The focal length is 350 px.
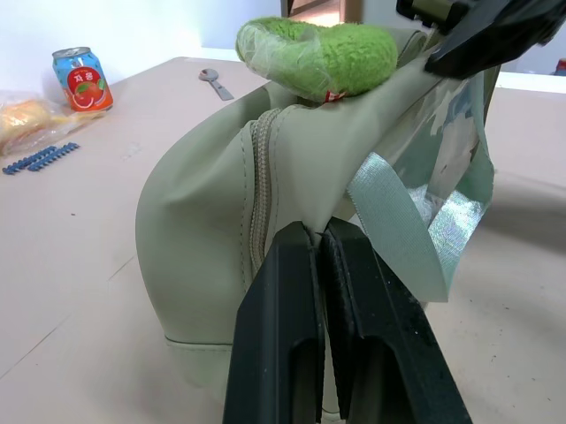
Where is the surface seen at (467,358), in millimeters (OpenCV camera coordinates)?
(104, 84, 196)

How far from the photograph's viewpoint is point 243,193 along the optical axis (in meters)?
0.112

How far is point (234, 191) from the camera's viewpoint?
0.367ft

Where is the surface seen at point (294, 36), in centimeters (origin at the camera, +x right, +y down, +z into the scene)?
(0.4, -7.1, 14.0)

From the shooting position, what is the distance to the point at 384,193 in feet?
0.378

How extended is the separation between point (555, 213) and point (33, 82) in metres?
0.685

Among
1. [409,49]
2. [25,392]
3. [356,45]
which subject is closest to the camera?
[356,45]

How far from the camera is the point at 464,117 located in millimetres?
185

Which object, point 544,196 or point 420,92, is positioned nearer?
point 420,92

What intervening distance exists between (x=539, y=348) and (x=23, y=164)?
0.524 metres

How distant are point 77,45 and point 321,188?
25.42 inches

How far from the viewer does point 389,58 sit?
0.123 meters

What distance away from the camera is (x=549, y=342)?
20.1 cm

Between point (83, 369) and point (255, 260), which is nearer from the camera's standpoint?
point (255, 260)

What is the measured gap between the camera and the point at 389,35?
0.125 meters

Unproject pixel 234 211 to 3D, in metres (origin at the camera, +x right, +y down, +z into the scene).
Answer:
(-0.016, 0.000, 0.115)

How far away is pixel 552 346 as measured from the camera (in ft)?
0.652

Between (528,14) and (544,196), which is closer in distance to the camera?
(528,14)

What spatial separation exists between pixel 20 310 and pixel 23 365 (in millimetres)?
49

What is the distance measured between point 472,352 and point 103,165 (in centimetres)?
40.5

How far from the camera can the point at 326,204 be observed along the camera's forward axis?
3.84 inches

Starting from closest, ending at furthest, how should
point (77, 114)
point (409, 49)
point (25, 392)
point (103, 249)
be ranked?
1. point (409, 49)
2. point (25, 392)
3. point (103, 249)
4. point (77, 114)

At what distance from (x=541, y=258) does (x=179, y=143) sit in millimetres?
267
